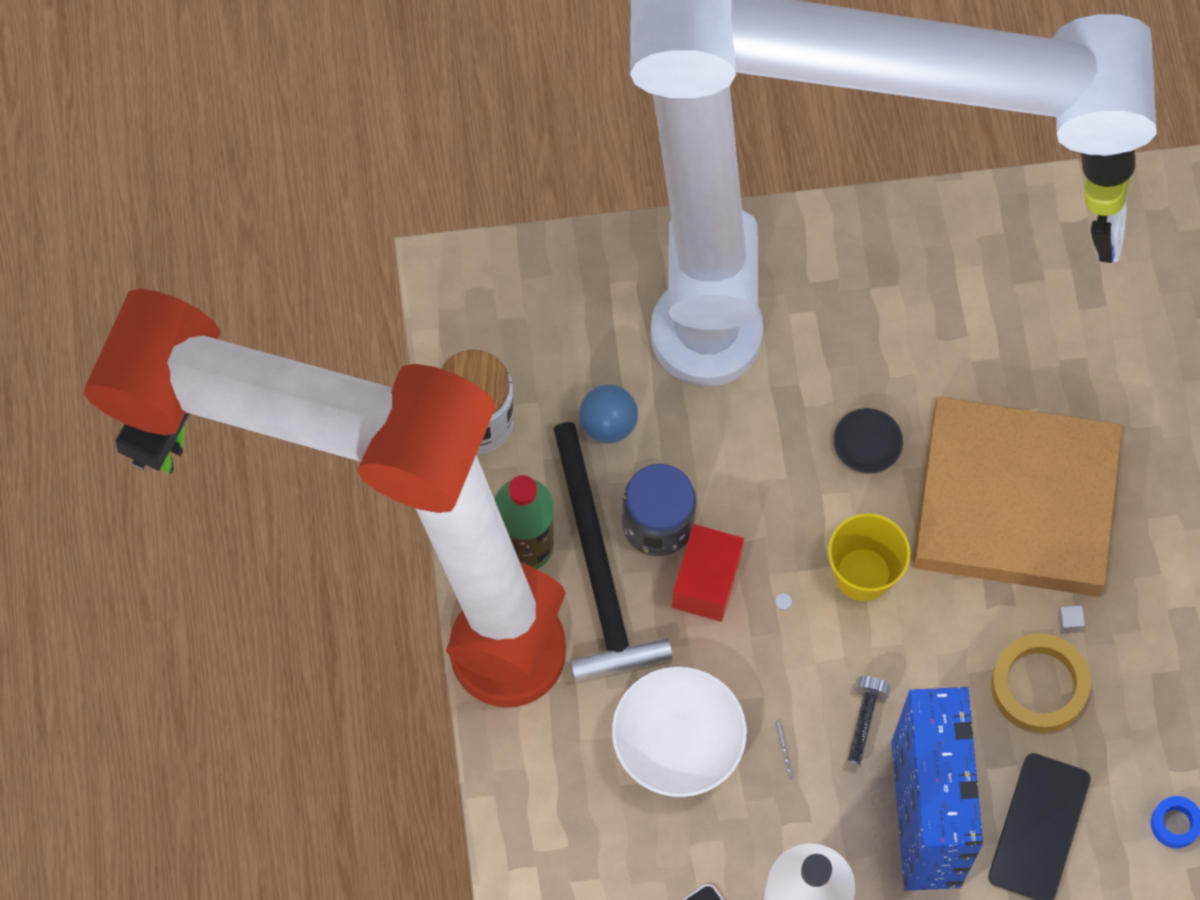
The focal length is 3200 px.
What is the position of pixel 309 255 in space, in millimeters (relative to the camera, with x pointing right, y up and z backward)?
(-419, 280, -4620)

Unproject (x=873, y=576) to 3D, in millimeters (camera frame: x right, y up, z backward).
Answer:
(304, -141, -3566)

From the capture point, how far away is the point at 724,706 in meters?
3.491

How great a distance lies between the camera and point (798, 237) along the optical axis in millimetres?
3715

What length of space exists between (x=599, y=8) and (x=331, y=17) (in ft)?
1.307

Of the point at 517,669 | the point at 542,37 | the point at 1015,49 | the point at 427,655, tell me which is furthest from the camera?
the point at 542,37

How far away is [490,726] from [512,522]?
0.772 feet

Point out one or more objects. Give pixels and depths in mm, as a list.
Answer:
- jar (658,510): 3494 mm

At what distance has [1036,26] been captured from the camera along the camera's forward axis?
476.2cm

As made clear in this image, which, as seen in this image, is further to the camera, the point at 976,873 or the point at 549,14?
the point at 549,14

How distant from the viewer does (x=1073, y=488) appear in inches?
140.46

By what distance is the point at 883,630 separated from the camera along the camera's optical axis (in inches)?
139.68

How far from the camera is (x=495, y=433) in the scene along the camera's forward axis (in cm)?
356.9

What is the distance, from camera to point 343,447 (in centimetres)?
297.7

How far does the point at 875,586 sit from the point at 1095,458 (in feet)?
0.939

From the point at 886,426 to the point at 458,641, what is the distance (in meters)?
0.578

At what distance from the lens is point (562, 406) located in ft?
11.937

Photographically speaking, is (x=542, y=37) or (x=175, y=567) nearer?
(x=175, y=567)
